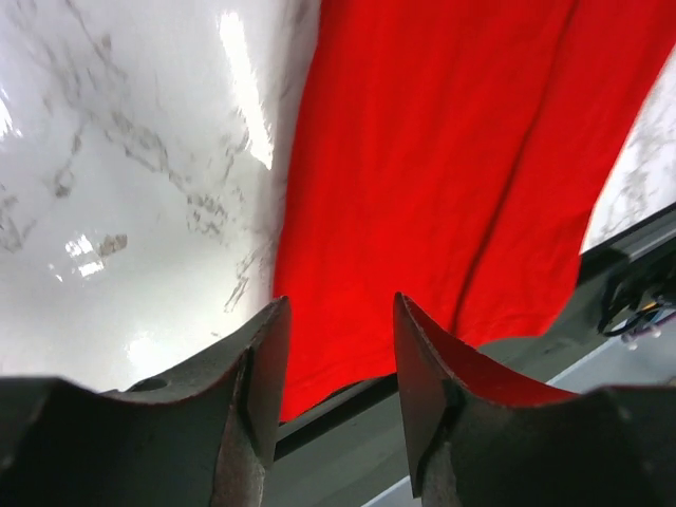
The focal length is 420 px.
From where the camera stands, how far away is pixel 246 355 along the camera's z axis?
93 mm

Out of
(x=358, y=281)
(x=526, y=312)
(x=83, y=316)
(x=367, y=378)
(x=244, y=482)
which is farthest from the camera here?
(x=526, y=312)

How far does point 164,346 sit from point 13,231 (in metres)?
0.072

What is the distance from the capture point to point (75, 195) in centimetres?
13.3

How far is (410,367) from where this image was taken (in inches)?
4.54

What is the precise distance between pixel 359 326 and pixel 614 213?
23.3 centimetres

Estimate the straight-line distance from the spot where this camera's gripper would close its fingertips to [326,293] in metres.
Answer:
0.055

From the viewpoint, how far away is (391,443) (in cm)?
31.2

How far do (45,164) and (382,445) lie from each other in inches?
10.86

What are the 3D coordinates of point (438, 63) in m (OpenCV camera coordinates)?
(0.040, -0.081, 0.173)

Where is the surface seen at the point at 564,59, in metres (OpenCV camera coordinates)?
(0.111, -0.099, 0.206)

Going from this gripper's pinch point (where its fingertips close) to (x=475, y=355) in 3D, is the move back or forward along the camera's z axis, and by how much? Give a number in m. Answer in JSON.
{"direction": "back", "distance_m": 0.054}

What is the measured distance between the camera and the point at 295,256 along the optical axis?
0.182m

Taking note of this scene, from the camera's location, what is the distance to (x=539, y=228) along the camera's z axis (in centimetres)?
26.7

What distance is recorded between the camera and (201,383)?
0.074m

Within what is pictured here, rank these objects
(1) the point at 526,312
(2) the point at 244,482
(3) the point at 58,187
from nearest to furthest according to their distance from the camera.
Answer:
(2) the point at 244,482 → (3) the point at 58,187 → (1) the point at 526,312

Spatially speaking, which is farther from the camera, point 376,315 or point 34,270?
point 376,315

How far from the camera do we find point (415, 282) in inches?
9.34

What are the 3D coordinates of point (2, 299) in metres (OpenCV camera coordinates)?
(-0.114, 0.015, 0.137)

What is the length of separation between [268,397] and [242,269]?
7.9 cm

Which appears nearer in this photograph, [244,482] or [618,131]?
[244,482]

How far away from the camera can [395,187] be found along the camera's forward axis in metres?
0.196

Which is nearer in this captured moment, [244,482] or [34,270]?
[244,482]

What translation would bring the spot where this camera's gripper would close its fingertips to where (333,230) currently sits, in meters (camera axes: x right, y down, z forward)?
(-0.003, -0.030, 0.039)

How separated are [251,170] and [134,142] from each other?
41mm

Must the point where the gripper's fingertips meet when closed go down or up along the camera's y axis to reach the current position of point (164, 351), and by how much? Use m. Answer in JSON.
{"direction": "down", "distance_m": 0.023}

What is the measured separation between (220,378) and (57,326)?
0.359ft
